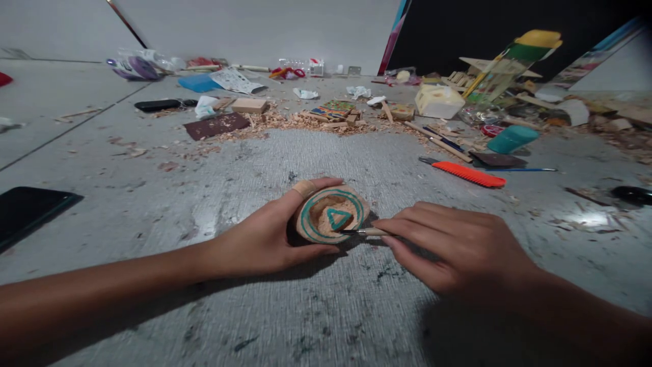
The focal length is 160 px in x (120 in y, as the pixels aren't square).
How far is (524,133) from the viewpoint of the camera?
354mm

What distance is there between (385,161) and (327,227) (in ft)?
0.700

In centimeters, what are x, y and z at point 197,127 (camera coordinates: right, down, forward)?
(-29.0, -15.4, 35.2)

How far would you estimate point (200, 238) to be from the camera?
200 mm

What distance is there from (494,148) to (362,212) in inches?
15.91

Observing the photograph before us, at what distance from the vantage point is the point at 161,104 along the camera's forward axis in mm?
400

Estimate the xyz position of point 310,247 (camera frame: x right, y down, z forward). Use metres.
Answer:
(-0.023, 0.088, 0.164)

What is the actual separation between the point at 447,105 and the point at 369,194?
416 millimetres

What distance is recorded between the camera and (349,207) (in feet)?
0.649

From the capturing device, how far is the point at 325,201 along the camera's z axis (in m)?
0.187

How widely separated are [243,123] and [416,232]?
425 millimetres

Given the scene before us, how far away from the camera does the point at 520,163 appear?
0.348 meters

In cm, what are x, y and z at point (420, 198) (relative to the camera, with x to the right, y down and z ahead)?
(14.0, 3.6, 26.9)

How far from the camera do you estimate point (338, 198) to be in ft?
0.637

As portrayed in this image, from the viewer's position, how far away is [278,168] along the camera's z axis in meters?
0.289

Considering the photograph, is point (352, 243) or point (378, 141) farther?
point (378, 141)

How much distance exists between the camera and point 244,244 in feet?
0.457

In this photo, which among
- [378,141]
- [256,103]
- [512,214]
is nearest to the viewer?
[512,214]

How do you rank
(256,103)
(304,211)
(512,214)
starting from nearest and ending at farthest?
(304,211) < (512,214) < (256,103)

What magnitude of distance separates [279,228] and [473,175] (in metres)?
0.341

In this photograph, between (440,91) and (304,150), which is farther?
(440,91)

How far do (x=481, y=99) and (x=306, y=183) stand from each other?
73.8cm

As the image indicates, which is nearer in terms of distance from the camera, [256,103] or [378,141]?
[378,141]
